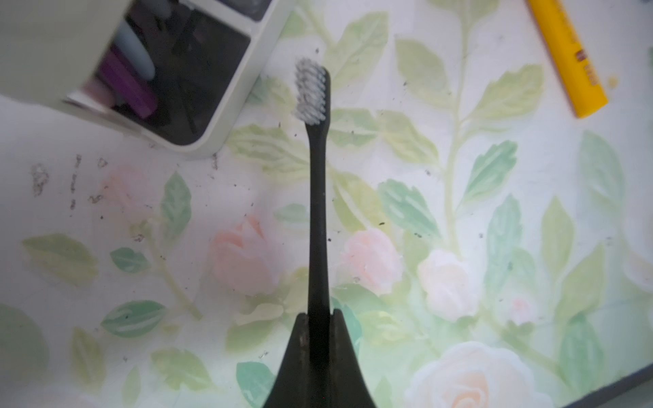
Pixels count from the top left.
Input: Estimate the real-world distance between point <315, 349> and point <472, 198>. [cm]
Output: 12.7cm
Input: Report the depth value at point <422, 393>. [cm]
Output: 14.2cm
Input: Point <52, 296> nearer to the lens than point <315, 349>?
Output: No
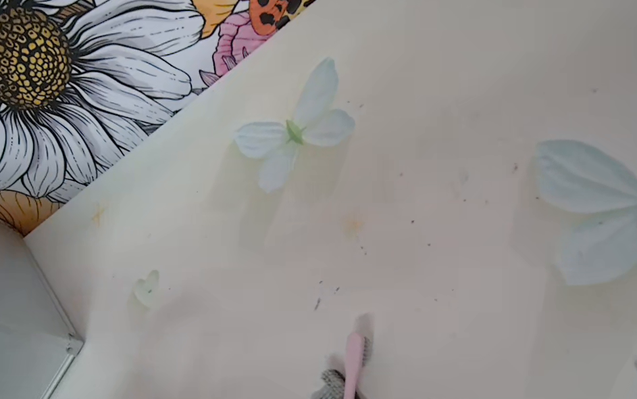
Input: Estimate the real-world distance between point <338, 22> and point <517, 259>. [cm]
Output: 24.8cm
Input: Report the depth value at point <338, 22>. [cm]
Output: 42.6cm
Input: Point <384, 267> nearer to the lens than point <148, 291>?
Output: Yes
